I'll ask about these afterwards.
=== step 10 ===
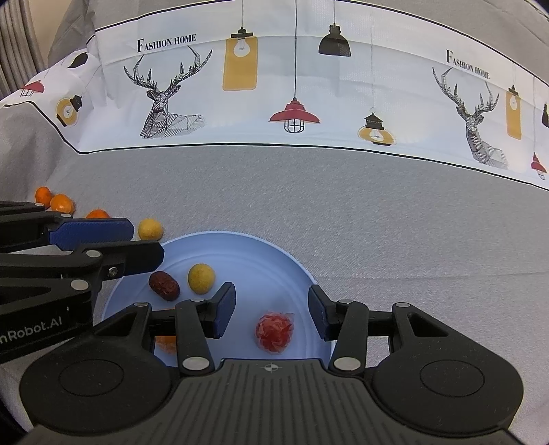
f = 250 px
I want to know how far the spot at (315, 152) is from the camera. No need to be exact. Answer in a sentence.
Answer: The depth of the spot at (315, 152) is 36 cm.
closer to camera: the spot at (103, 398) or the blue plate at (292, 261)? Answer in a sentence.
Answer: Between the spot at (103, 398) and the blue plate at (292, 261), the one that comes first in depth is the spot at (103, 398).
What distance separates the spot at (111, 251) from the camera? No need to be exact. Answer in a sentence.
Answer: In this image, the depth of the spot at (111, 251) is roughly 11 cm.
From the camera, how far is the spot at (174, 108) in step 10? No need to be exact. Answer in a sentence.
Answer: Relative to the camera, the spot at (174, 108) in step 10 sits at a depth of 42 cm.
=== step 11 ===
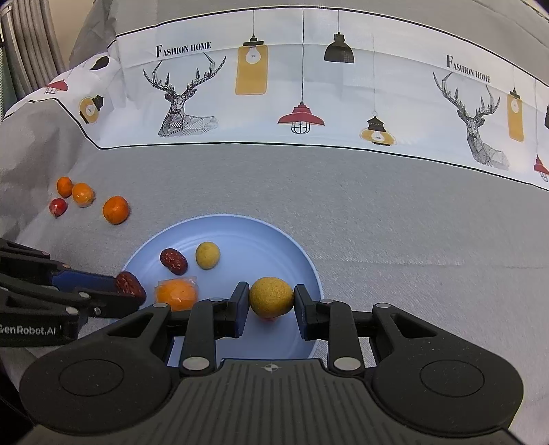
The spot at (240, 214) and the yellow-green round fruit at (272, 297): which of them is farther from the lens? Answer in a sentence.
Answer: Between the spot at (240, 214) and the yellow-green round fruit at (272, 297), the more distant from the lens is the spot at (240, 214).
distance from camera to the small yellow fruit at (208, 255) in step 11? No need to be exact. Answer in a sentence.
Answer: In camera coordinates, the small yellow fruit at (208, 255) in step 11 has a depth of 25 cm.
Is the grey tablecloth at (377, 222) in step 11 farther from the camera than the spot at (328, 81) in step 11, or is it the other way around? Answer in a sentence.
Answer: Between the grey tablecloth at (377, 222) in step 11 and the spot at (328, 81) in step 11, the one lying at greater depth is the spot at (328, 81) in step 11.
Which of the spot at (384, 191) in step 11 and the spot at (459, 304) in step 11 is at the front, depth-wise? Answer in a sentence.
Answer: Of the two, the spot at (384, 191) in step 11 and the spot at (459, 304) in step 11, the one nearest the camera is the spot at (459, 304) in step 11.
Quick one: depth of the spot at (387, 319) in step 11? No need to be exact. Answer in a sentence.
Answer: The depth of the spot at (387, 319) in step 11 is 8 cm.
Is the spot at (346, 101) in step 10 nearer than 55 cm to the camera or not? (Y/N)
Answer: Y
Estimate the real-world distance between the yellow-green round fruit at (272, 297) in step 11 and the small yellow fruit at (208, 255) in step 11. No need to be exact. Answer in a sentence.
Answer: In the real scene, the yellow-green round fruit at (272, 297) in step 11 and the small yellow fruit at (208, 255) in step 11 are separated by 13 cm, point to point.
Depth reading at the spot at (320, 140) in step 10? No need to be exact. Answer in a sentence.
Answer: The estimated depth of the spot at (320, 140) in step 10 from the camera is 38 cm.
